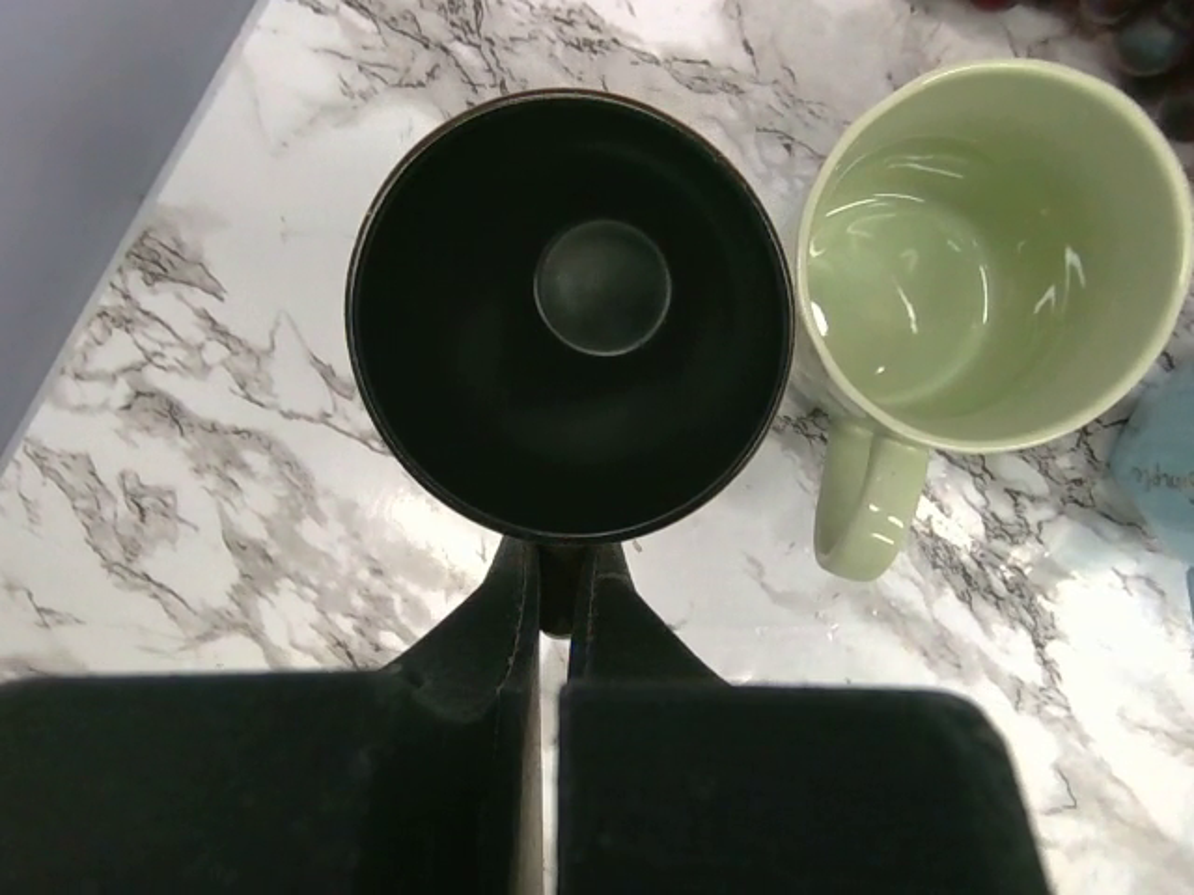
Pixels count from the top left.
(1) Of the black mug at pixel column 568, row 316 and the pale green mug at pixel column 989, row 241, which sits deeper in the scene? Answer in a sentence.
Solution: Depth comparison of the black mug at pixel column 568, row 316 and the pale green mug at pixel column 989, row 241: the farther is the pale green mug.
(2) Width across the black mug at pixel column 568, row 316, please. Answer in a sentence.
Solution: The physical width of the black mug at pixel column 568, row 316 comes out to 6.5 cm.
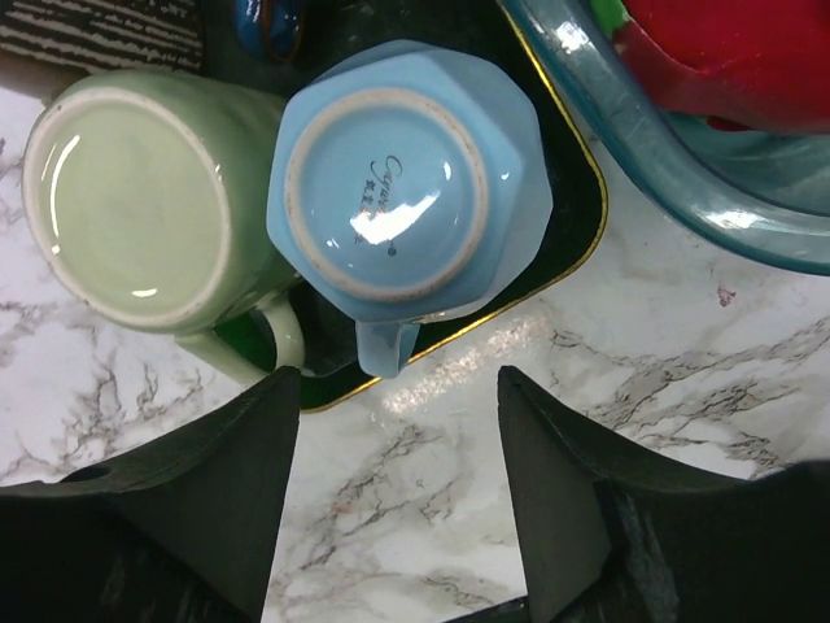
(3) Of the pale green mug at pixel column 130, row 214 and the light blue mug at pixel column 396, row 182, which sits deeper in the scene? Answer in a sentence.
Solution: Depth comparison of the pale green mug at pixel column 130, row 214 and the light blue mug at pixel column 396, row 182: the farther is the pale green mug.
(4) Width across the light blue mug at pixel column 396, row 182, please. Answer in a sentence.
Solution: The physical width of the light blue mug at pixel column 396, row 182 comes out to 7.0 cm.
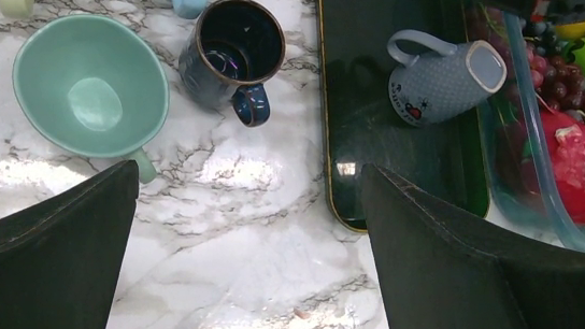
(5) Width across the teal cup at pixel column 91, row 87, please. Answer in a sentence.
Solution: The physical width of the teal cup at pixel column 91, row 87 comes out to 9.4 cm.
